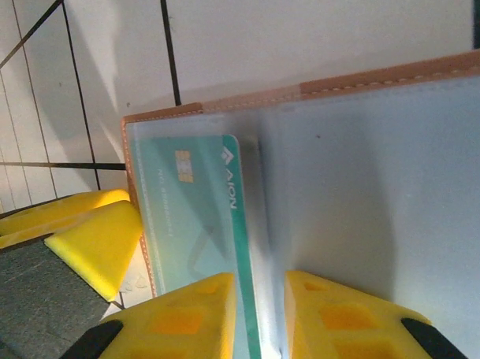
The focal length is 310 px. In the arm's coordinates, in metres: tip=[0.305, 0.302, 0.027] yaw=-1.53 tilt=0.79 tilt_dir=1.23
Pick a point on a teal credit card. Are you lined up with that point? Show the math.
Teal credit card: at (187, 177)
Going straight down, the gripper lands at: (260, 287)
Error right in the picture ≈ -0.029 m
Error up in the picture ≈ 0.030 m
Picture right, in the arm's axes = (cos(yaw), sin(yaw)) = (cos(-1.53), sin(-1.53)) = (0.041, -0.999)
Picture up, in the arm's axes = (-sin(yaw), cos(yaw)) = (0.999, 0.041)
Move = error right · picture right + error up · picture up = -0.029 · (0.041, -0.999) + 0.030 · (0.999, 0.041) = (0.029, 0.030) m
New position = tip + move = (0.305, 0.302) + (0.029, 0.030) = (0.334, 0.332) m
Length of the move = √(0.029² + 0.030²) = 0.042 m
Lined up (within 0.02 m)? 0.042 ≥ 0.02, so no
